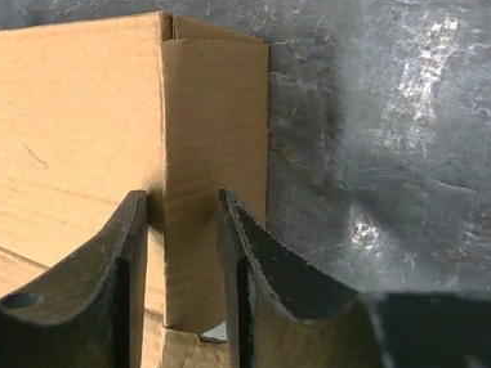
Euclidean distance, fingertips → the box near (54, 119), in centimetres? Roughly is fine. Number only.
6
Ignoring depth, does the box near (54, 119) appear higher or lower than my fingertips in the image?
higher
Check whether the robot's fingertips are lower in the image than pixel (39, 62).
yes
